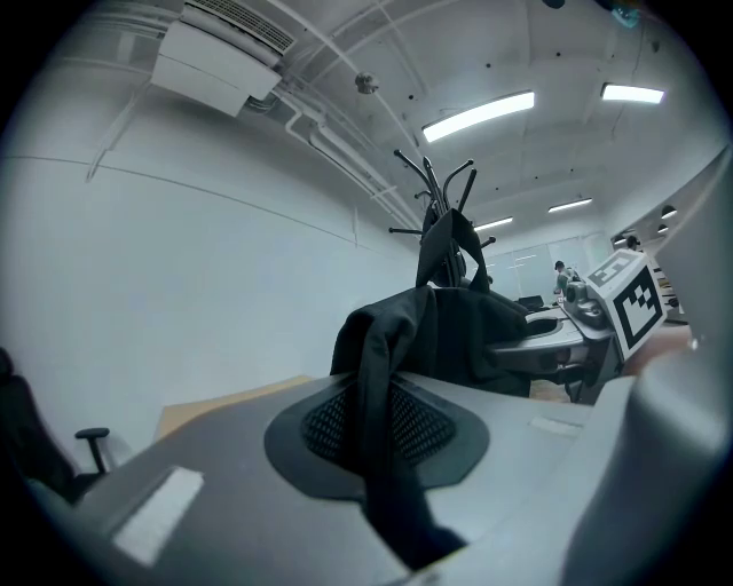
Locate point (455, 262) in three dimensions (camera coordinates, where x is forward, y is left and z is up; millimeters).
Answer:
(472, -255, 82)

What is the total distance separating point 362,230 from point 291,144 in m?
1.376

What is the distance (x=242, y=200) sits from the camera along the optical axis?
1.052 m

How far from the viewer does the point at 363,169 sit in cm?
166.2

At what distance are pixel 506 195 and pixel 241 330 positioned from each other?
18.149 ft

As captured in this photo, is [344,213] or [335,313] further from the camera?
[344,213]

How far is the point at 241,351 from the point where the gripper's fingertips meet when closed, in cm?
122.0

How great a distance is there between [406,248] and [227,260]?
3.225 meters

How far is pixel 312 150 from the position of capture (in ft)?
5.615

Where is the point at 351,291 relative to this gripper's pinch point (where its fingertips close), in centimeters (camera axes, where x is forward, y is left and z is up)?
(182.6, 20.1, 4.5)

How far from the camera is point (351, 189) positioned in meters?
2.266

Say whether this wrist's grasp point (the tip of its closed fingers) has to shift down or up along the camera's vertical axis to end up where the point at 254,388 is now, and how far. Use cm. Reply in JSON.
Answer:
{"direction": "down", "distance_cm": 60.6}

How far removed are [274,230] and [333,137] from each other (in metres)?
0.960

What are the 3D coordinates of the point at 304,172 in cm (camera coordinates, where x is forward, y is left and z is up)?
(158.4, 68.8, 127.5)

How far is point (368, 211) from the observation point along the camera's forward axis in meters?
2.567

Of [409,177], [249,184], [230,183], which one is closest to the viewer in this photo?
[230,183]

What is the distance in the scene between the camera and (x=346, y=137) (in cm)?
155.0

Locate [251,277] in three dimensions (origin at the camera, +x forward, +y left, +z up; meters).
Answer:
(1.079, 0.820, 0.091)

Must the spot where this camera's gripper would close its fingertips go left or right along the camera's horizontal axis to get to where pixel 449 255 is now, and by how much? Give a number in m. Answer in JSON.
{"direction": "right", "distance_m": 0.235}

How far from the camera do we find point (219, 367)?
0.803 m

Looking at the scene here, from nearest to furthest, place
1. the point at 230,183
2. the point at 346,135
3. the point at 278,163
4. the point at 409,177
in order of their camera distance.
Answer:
the point at 230,183, the point at 278,163, the point at 346,135, the point at 409,177

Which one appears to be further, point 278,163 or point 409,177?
point 409,177

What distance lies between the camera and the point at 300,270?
56.56 inches

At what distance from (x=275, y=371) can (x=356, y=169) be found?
2.042 meters

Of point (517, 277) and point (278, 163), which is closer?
point (278, 163)

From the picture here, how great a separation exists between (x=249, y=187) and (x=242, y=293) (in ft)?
2.812

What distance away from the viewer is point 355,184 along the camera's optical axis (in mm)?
2394
